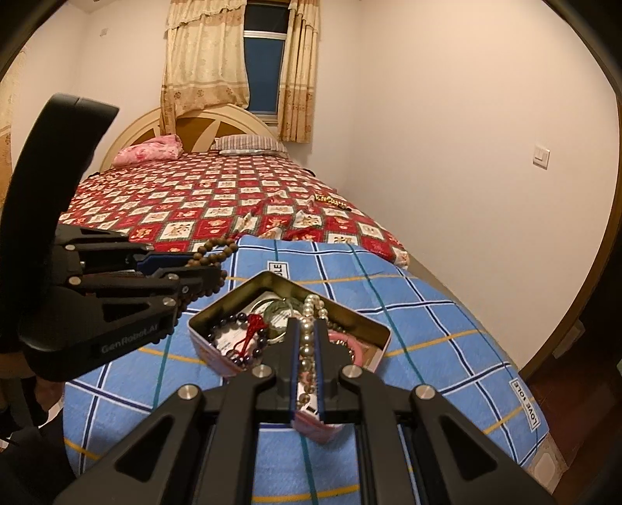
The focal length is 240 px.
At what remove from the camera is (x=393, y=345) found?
299mm

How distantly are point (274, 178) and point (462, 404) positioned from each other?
1.098 m

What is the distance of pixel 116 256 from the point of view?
0.421 ft

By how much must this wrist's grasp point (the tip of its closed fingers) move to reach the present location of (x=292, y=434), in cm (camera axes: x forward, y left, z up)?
(6.3, 1.2, -13.1)

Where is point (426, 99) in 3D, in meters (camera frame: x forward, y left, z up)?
(1.176, -0.845, 1.138)

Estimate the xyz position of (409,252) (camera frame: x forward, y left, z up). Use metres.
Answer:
(1.626, -0.780, 0.093)

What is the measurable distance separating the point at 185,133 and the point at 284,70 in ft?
3.663

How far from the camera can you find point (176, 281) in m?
0.127

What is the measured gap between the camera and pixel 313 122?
214.1 cm

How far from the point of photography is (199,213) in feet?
2.001

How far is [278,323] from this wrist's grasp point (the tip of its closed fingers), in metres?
0.196

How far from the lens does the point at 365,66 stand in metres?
1.699

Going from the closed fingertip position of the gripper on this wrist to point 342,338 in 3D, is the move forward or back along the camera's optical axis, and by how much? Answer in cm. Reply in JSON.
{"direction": "forward", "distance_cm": 14.6}

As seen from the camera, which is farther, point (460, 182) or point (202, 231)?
point (460, 182)

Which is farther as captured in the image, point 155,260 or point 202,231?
point 202,231

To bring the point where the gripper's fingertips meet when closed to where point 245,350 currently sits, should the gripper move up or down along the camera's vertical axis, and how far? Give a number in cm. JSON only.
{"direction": "down", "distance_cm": 6.3}

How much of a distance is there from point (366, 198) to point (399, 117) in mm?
831

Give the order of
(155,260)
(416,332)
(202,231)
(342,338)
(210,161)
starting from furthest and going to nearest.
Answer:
(210,161), (202,231), (416,332), (342,338), (155,260)

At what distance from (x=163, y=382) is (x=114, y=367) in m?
0.072

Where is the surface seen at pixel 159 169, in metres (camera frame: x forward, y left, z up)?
(1.262, 0.933, 0.620)

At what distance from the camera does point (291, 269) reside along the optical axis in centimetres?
42.3

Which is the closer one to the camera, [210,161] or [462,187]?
[462,187]

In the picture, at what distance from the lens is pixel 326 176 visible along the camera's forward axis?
2505 mm

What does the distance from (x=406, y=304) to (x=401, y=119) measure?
1.718 metres

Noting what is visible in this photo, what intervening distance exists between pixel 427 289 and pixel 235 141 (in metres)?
1.926

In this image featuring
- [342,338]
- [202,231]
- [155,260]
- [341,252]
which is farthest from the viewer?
[202,231]

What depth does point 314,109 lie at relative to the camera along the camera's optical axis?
6.763 feet
